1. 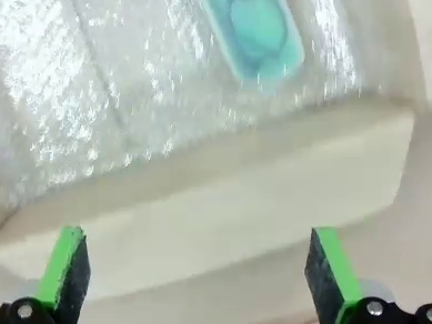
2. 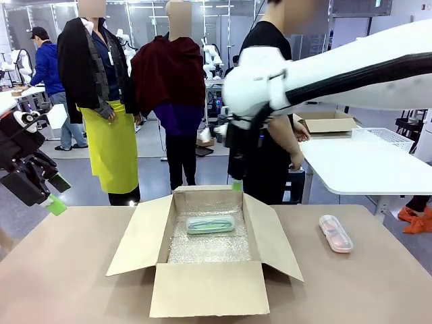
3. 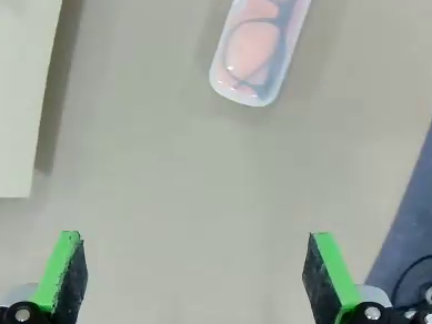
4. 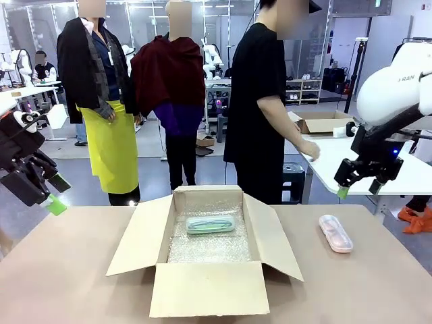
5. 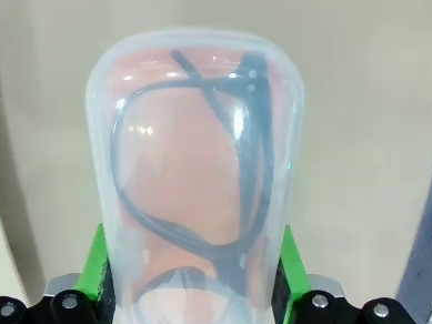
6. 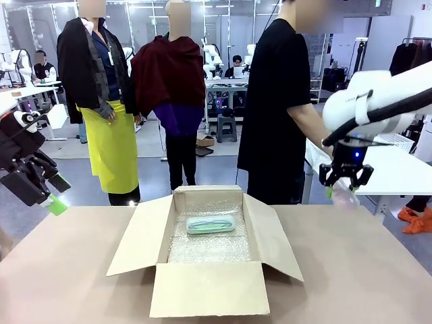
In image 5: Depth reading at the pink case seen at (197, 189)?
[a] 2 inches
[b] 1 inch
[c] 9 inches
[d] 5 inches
d
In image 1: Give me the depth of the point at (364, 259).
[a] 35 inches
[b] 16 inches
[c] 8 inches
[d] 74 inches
b
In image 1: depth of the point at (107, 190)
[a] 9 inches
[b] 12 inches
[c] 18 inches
b
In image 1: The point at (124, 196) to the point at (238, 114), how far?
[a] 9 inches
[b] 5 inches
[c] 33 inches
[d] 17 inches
b
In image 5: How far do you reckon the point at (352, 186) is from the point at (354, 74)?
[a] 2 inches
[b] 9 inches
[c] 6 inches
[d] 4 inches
d
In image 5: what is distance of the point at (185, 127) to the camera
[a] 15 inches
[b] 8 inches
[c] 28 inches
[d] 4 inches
d
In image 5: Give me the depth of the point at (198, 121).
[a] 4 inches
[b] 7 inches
a
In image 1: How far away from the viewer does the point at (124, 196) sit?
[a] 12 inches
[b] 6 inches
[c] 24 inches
a
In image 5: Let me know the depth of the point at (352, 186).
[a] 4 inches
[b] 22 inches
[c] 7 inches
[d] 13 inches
d
